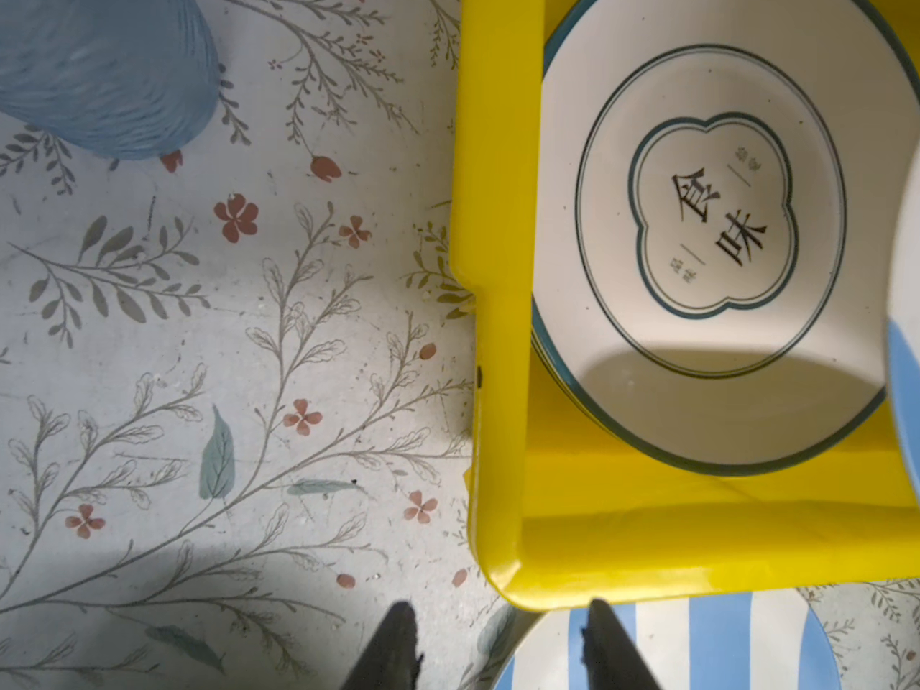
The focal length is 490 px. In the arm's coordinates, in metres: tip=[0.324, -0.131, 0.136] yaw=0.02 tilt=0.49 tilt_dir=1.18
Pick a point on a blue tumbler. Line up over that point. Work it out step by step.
Blue tumbler: at (29, 31)
Spot straight below the gripper: (467, 567)
Gap right in the picture ~ -0.095 m
Gap up in the picture ~ 0.117 m
Picture right, in the arm's axes = (cos(yaw), sin(yaw)) = (cos(0.02), sin(0.02)) = (1.000, 0.020)
Picture up, in the arm's axes = (-sin(yaw), cos(yaw)) = (-0.020, 1.000)
Move = gap right * picture right + gap up * picture up = -0.095 * (1.000, 0.020) + 0.117 * (-0.020, 1.000) = (-0.097, 0.115) m
Target = tip + move = (0.324, -0.131) + (-0.097, 0.115) = (0.227, -0.016) m
Length of the move = sqrt((-0.097)**2 + 0.115**2) = 0.150 m
Lined up before the move (within 0.02 m)? 0.150 >= 0.02, so no
